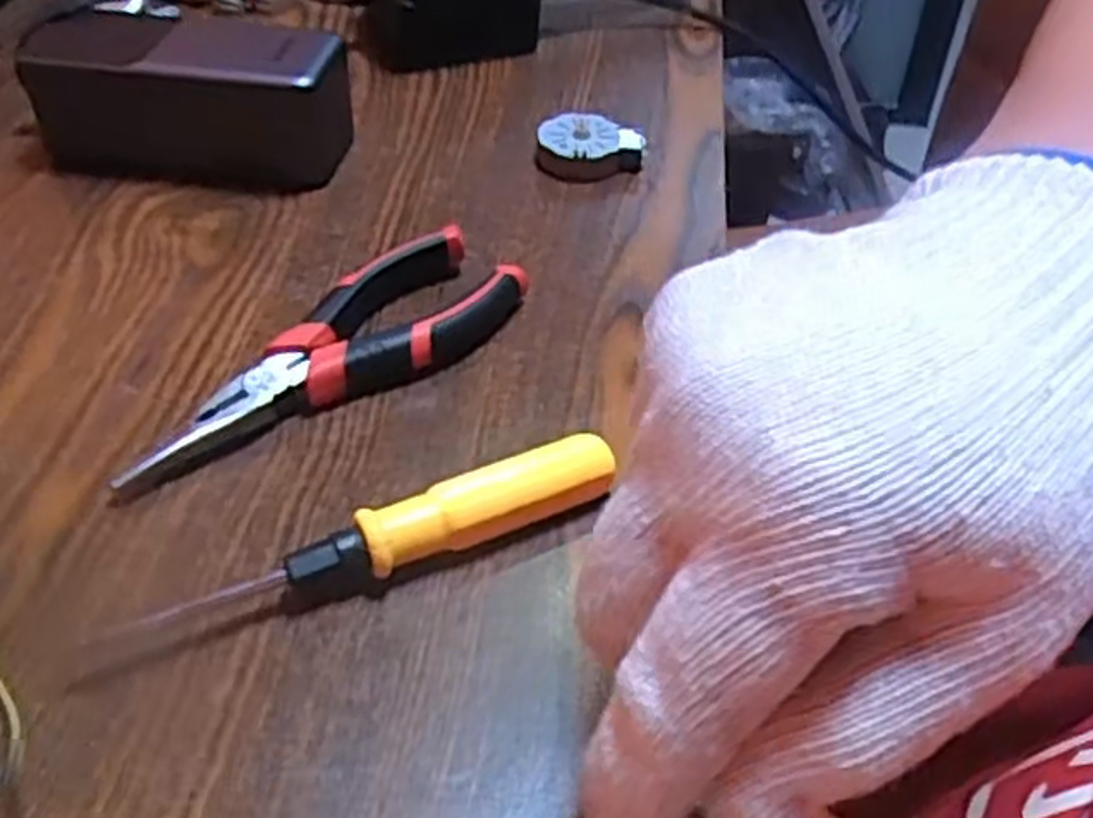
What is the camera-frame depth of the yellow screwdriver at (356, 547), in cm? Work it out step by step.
Edge pixels: (108, 637), (614, 453)
Physical size across the line of sight ≈ 15.7 cm
Apparent size = sqrt((614 - 108)^2 + (637 - 453)^2) = 538 px
Focal length ≈ 1060 px
Depth = focal length * physical size / apparent size = 1060 * 15.7 / 538 = 30.9 cm
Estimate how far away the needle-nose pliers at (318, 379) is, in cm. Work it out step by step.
Edge pixels: (111, 482), (526, 274)
Physical size across the line of sight ≈ 16.0 cm
Apparent size = sqrt((526 - 111)^2 + (482 - 274)^2) = 464 px
Depth = focal length * physical size / apparent size = 1060 * 16.0 / 464 = 36.6 cm
